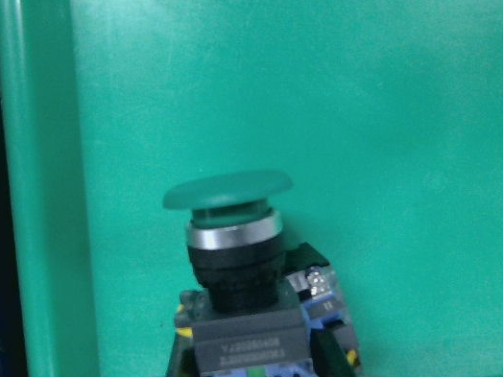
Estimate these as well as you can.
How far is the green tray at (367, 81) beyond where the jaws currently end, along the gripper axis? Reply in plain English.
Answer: In the pointing direction, the distance still to close between the jaws and the green tray is 3.9 cm.
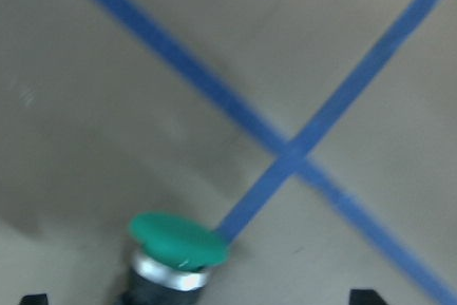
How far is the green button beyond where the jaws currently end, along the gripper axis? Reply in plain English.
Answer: In the pointing direction, the distance still to close between the jaws and the green button is 1.9 cm.
